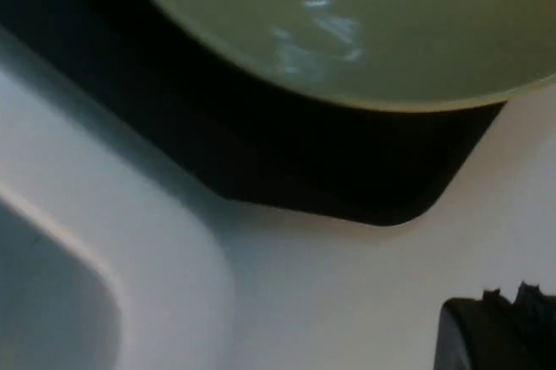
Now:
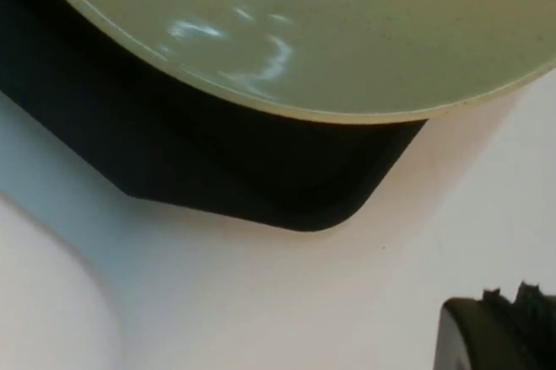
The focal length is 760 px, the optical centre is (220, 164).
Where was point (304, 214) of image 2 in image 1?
[386, 209]
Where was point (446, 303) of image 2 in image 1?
on the gripper
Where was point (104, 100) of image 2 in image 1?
[199, 112]
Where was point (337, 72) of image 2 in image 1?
[411, 68]
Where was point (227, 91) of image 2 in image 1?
[314, 85]
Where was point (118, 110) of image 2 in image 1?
[212, 120]
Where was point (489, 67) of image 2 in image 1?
[553, 55]
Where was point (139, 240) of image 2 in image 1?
[235, 239]
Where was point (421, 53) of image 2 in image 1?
[488, 48]
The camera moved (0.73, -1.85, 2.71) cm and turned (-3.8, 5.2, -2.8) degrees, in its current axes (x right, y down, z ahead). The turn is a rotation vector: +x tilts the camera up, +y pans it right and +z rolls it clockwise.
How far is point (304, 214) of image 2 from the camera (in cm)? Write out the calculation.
Match in image 1: (386, 209)
Lens distortion: small
With the camera's turn undone = (386, 209) rotated by (3.8, -5.2, 2.8) degrees = (314, 164)
Parallax in y = 164 − 214 = -50 px
Pixels from centre = 164 − 164 = 0 px
Depth = (focal length × move down − pixels from centre × move ahead) / parallax = (760 × (-1.85) − 0 × 2.71) / (-50) = (-1406 − 0) / (-50) = -1406 / (-50) = 28.1 cm
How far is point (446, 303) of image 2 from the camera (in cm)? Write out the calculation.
Match in image 1: it moves with the camera, so can't triangulate
Depth ≈ 12.5 cm
